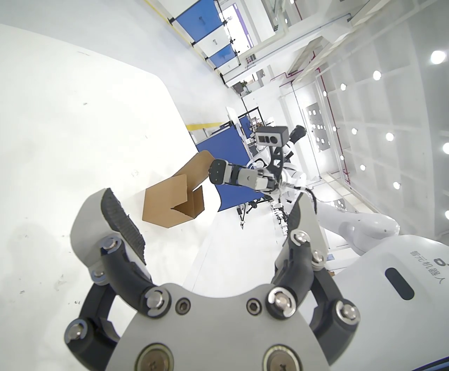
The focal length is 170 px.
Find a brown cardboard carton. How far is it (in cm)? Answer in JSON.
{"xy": [172, 202], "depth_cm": 34.5}
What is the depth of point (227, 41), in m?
4.710
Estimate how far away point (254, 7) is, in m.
4.642
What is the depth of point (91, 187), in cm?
28.4
